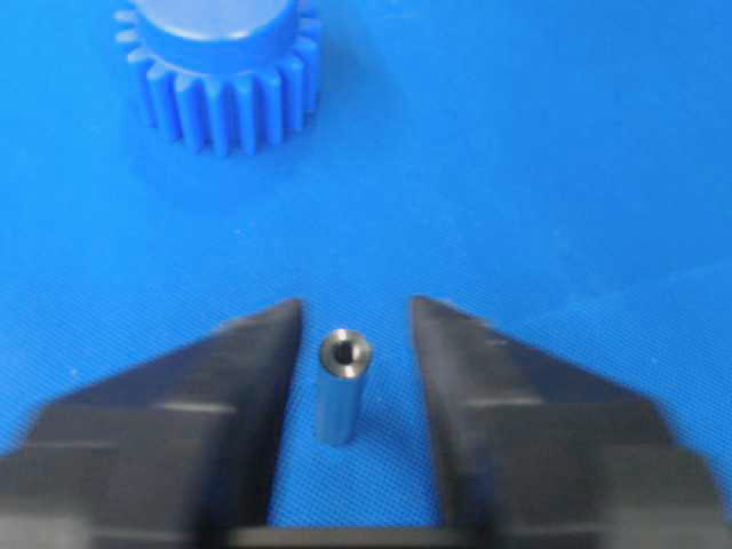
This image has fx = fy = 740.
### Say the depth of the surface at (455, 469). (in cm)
Roughly 12.4 cm.

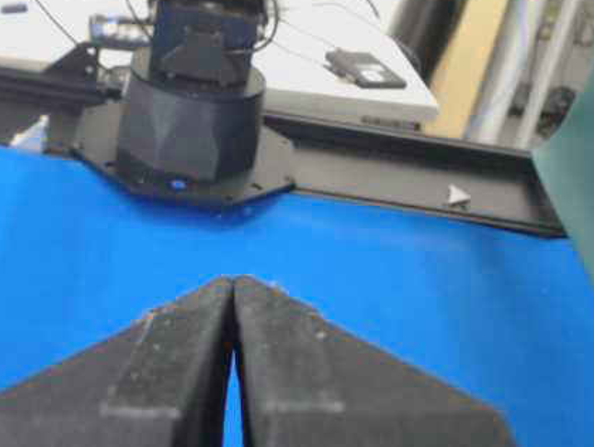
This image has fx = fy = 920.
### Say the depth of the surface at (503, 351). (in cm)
Roughly 69.2 cm.

